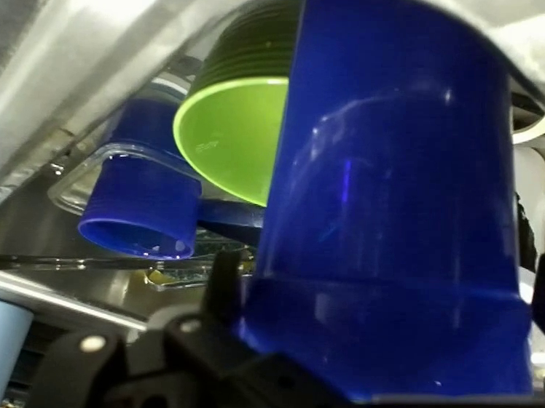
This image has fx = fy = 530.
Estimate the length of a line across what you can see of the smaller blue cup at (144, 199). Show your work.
Actual size ≈ 11.2 cm
Opposite edges: (131, 255), (169, 102)
Size in the image = √((169 − 131)² + (255 − 102)²) = 158 px
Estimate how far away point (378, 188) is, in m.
0.134
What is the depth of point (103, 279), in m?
0.502
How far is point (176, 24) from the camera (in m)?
0.135
